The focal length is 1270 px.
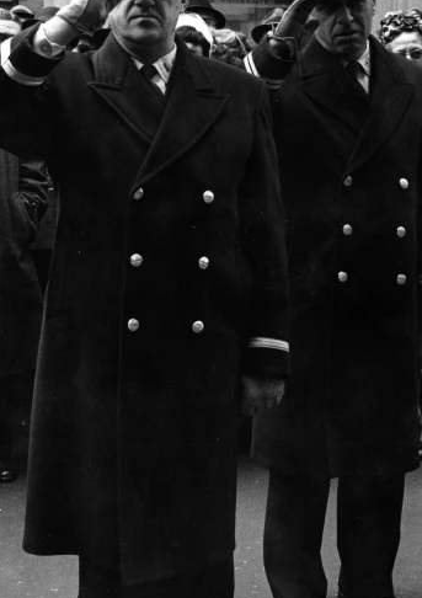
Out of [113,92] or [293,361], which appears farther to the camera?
[293,361]

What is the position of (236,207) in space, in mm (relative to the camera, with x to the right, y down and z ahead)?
(64, -229, 3184)

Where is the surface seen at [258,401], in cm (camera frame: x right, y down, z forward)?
(12, 27, 328)

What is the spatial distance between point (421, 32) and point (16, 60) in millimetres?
3026

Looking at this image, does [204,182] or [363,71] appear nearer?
[204,182]

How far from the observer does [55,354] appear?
10.3 ft

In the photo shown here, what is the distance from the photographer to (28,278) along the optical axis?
18.4 feet

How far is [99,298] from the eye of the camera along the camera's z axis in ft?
10.1

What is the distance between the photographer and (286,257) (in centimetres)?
325

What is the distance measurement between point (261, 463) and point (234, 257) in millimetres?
1059

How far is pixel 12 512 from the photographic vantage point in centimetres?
526

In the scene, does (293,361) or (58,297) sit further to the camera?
(293,361)

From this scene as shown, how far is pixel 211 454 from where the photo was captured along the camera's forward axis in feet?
10.4

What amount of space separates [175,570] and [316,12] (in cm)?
179

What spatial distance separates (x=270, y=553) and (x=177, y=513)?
1038 millimetres

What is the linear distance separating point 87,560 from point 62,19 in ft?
4.35

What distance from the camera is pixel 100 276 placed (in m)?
3.06

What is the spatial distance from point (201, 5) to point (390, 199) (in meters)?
3.75

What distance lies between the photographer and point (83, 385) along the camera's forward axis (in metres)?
3.10

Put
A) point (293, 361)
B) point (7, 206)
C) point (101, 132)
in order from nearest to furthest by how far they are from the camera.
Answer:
1. point (101, 132)
2. point (293, 361)
3. point (7, 206)

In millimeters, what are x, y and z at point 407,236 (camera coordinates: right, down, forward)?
(608, -192, 3942)

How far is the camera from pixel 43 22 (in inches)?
114

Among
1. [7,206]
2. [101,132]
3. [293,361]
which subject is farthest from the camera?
[7,206]
